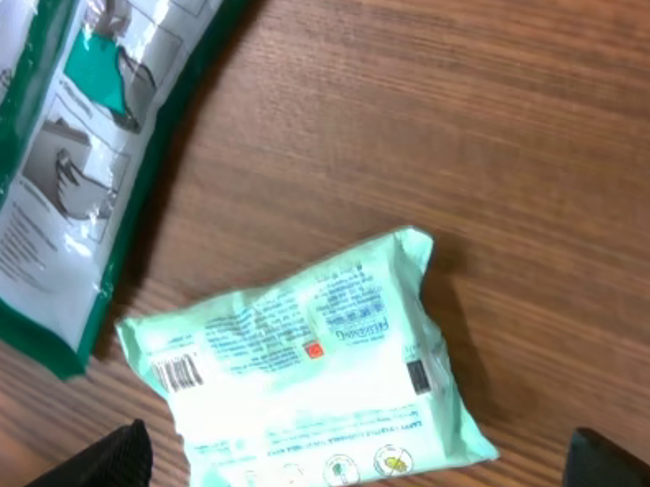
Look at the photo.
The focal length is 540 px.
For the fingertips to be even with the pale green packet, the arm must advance 8 centimeters.
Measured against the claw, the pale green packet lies left.
